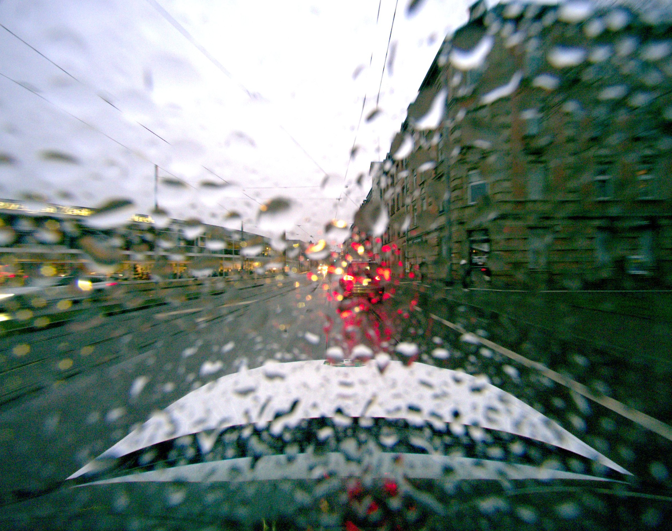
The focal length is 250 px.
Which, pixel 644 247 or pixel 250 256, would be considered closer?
pixel 644 247

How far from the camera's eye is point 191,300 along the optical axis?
38.4 ft

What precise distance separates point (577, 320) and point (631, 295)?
782 cm

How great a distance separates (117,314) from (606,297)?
17.9 metres

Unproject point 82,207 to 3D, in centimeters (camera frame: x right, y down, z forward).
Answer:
(-2358, -508, 2295)

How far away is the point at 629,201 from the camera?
47.4 feet

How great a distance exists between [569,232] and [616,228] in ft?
10.6

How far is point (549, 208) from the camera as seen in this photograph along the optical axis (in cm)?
1418

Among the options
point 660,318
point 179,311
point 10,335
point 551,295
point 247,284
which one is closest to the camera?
point 10,335

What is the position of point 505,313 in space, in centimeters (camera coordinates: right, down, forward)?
(497, 145, 757)

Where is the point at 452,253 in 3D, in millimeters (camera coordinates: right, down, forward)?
(6760, -623, 15241)

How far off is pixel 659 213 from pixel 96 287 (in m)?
31.9

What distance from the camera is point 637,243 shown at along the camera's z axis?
1445cm

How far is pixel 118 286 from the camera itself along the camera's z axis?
1501cm

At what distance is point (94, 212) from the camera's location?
925 inches

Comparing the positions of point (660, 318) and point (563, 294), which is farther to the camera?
point (563, 294)

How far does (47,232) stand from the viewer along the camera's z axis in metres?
21.4

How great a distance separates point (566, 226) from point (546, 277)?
9.88 feet

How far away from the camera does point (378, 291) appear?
382 inches

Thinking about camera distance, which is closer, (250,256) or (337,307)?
(337,307)

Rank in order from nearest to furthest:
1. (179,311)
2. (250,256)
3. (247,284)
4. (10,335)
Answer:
(10,335)
(179,311)
(247,284)
(250,256)

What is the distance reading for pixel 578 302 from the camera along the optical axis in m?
8.69

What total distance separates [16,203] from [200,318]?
26.8 meters
